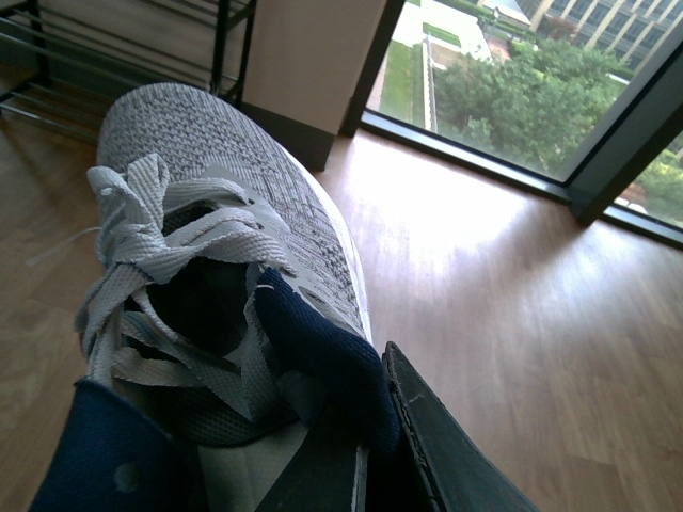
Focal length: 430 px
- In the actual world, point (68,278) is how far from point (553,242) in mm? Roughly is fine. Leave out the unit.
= 1331
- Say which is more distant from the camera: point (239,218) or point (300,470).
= point (239,218)
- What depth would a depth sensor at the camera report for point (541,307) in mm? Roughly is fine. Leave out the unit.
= 1085
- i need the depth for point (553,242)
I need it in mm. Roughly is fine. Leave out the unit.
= 1377
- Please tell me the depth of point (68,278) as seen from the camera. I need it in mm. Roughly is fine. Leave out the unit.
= 719
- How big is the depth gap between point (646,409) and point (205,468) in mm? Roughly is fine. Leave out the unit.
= 838
